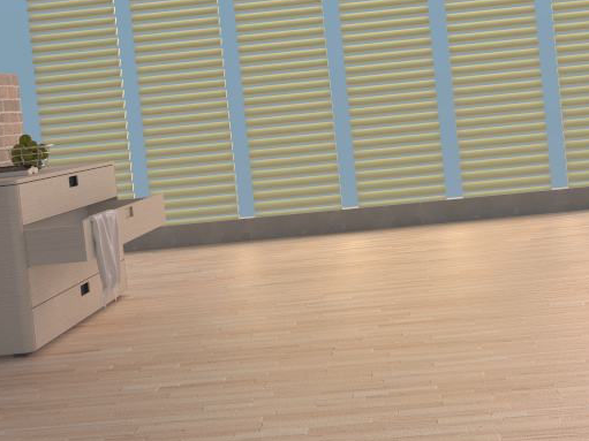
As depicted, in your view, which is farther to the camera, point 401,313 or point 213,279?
point 213,279

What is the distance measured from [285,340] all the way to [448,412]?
3.49 feet

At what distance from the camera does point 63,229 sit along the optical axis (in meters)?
3.59

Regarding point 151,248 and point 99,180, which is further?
point 151,248

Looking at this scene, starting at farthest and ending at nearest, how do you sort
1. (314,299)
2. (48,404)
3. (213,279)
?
(213,279) → (314,299) → (48,404)

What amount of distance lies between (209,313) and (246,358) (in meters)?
0.84

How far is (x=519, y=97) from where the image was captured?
606 cm

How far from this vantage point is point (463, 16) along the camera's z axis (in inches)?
238

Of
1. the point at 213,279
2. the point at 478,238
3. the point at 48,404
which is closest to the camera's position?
the point at 48,404

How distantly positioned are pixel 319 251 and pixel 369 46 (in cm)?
141

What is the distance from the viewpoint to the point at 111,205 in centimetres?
469

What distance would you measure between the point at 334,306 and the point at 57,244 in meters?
1.05

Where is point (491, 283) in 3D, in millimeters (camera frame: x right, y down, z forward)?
(779, 250, 4023)

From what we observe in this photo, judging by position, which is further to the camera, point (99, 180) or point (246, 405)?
point (99, 180)

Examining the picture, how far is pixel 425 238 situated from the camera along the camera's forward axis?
218 inches

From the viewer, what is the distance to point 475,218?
20.1ft

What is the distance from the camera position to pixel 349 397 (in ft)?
8.78

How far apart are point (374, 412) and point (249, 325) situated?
1.28 meters

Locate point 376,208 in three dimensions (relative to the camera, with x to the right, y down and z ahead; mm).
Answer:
(498, -70, 6203)

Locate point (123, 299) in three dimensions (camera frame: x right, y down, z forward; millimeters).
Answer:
(-749, 347, 4618)

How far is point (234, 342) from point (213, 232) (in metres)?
2.88

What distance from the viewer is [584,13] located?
596cm

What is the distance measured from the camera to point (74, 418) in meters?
2.79
